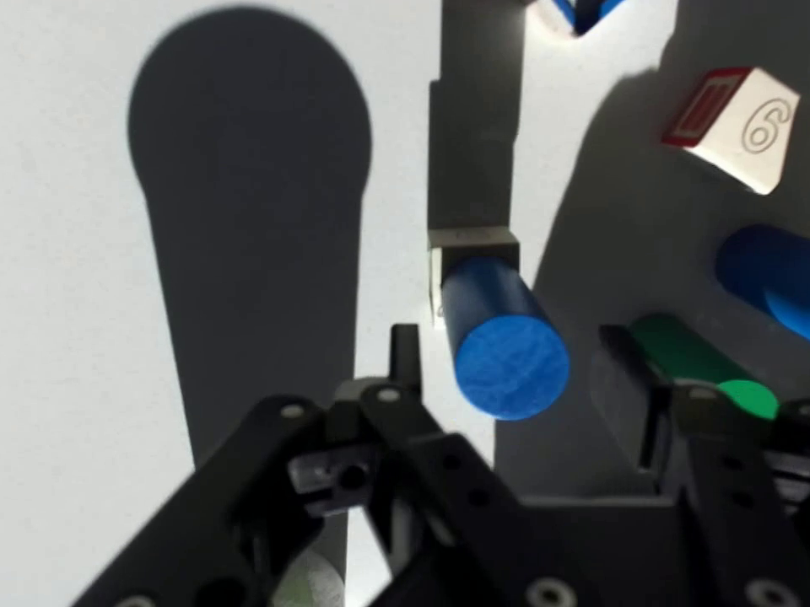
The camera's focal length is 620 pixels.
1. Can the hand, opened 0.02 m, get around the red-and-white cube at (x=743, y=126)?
no
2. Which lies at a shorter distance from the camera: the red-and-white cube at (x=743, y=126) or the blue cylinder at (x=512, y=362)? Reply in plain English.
When the red-and-white cube at (x=743, y=126) and the blue cylinder at (x=512, y=362) are compared by distance to the camera, the closer is the blue cylinder.
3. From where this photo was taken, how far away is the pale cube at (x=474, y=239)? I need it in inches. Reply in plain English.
The pale cube at (x=474, y=239) has a depth from the camera of 8.5 in.
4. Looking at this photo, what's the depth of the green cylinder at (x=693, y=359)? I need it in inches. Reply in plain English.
Looking through the camera, the green cylinder at (x=693, y=359) is about 8.3 in away.
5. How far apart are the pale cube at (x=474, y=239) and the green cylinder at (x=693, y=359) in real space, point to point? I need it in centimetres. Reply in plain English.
The segment joining the pale cube at (x=474, y=239) and the green cylinder at (x=693, y=359) has a length of 8.5 cm.
